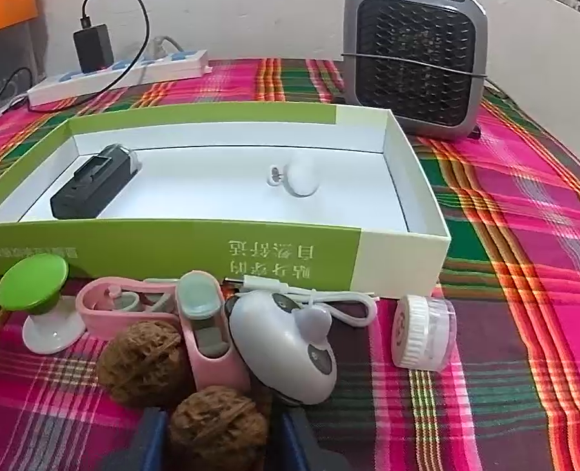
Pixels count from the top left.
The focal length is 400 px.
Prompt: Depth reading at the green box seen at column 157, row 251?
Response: Roughly 0.157 m.

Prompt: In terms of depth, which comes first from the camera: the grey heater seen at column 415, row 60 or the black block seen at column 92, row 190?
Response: The black block.

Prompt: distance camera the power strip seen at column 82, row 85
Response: Roughly 0.458 m.

